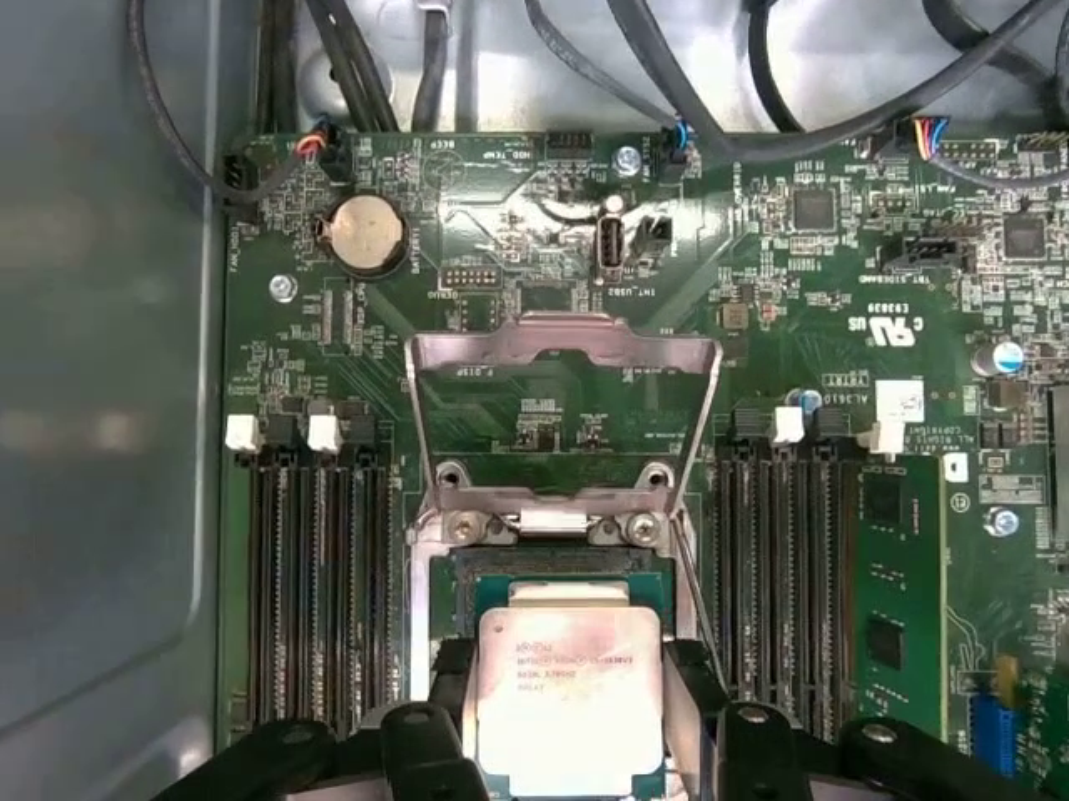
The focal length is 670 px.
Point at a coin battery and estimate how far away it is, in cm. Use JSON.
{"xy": [369, 231], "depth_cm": 17.8}
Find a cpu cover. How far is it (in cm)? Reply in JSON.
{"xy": [563, 334], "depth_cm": 12.3}
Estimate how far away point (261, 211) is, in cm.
18.4
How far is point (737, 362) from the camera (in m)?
0.181
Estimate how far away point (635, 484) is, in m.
0.179
